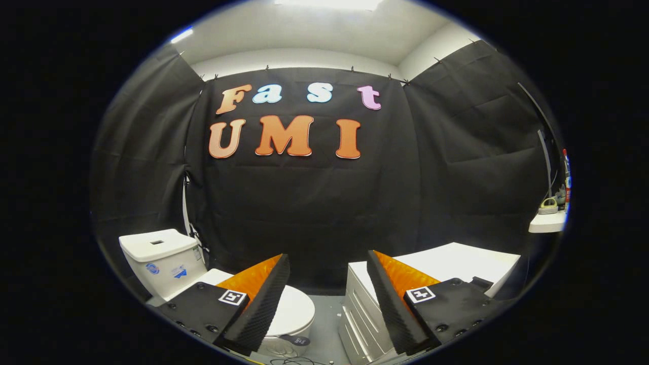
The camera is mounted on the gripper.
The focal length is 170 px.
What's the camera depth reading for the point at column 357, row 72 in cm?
Estimated at 116.6 cm.
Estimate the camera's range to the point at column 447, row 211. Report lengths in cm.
About 93.0 cm.
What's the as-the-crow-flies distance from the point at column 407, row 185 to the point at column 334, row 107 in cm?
Around 86.8 cm.
